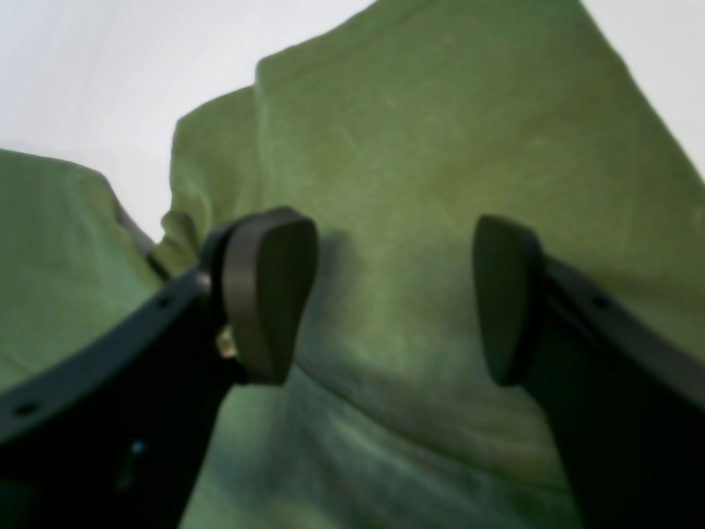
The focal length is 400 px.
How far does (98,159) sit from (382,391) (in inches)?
8.03

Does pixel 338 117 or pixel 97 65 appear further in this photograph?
pixel 97 65

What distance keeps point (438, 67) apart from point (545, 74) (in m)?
0.039

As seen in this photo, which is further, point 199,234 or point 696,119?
point 199,234

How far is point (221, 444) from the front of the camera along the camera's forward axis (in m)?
0.162

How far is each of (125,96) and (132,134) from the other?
27 millimetres

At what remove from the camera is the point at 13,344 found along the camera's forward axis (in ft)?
0.771

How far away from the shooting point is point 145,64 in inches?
9.05

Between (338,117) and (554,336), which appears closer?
(554,336)

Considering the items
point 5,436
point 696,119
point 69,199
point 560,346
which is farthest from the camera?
point 69,199

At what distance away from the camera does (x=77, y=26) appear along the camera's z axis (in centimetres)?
27.0

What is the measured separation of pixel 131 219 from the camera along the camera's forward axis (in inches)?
8.26

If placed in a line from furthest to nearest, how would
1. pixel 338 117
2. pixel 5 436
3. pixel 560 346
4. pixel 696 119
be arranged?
pixel 338 117
pixel 696 119
pixel 560 346
pixel 5 436

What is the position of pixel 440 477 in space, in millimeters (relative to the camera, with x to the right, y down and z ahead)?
(27, 65, 122)

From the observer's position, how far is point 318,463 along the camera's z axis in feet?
0.463

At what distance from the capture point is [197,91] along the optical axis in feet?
0.678

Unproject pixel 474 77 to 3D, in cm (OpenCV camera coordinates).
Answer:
(4.4, -6.7, 14.0)

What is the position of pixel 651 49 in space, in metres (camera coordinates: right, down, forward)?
(0.092, -0.067, 0.117)

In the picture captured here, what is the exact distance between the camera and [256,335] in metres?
0.084

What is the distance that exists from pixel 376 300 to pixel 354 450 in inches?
2.00

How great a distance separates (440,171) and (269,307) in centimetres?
8.3

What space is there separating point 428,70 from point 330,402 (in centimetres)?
12.7

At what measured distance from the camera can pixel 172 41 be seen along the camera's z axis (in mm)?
223
